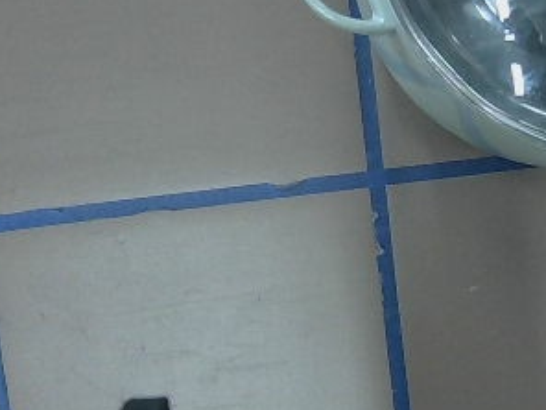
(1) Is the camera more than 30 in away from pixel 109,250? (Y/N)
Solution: N
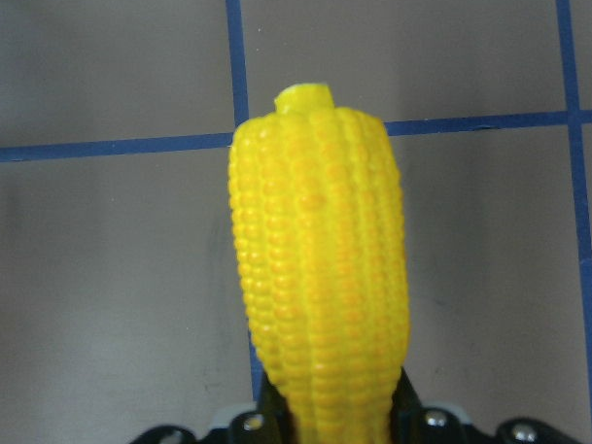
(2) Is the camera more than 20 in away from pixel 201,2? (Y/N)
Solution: N
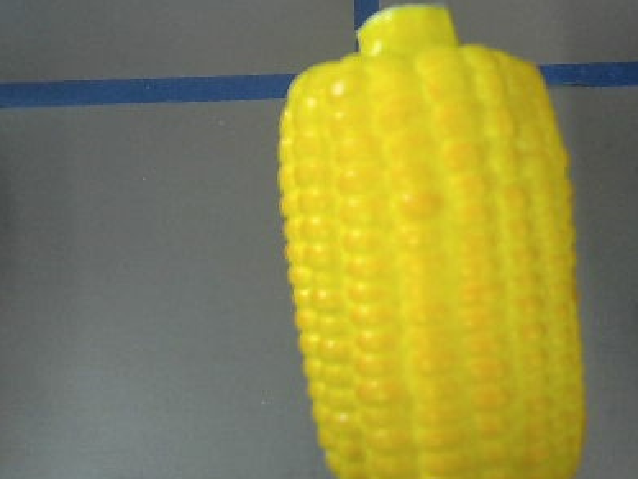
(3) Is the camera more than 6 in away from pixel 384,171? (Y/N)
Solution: N
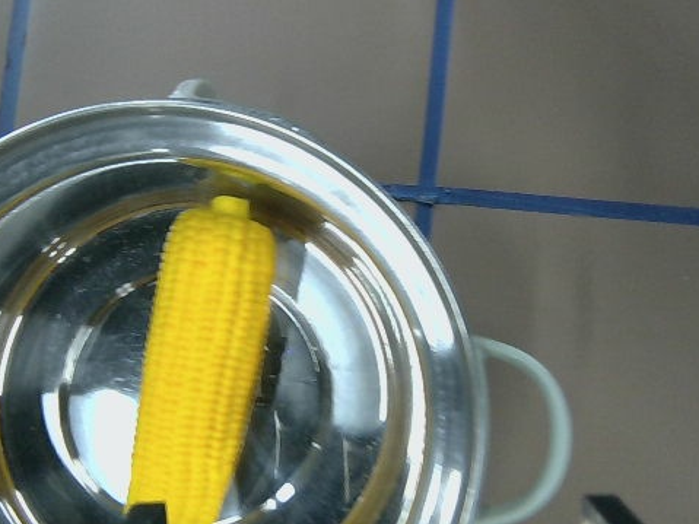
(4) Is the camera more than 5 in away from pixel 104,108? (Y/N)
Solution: Y
